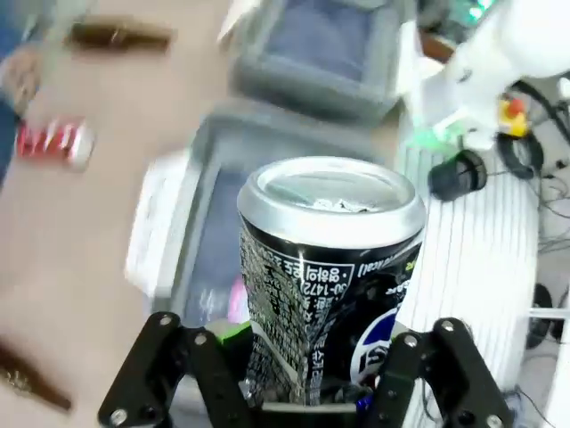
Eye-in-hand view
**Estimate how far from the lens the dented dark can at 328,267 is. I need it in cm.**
Looks like 8.1 cm.

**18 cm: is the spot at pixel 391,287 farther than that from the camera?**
No.

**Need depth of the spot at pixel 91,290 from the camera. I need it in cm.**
Roughly 37.7 cm from the viewpoint.

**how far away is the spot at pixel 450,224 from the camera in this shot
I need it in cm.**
Approximately 60.0 cm.

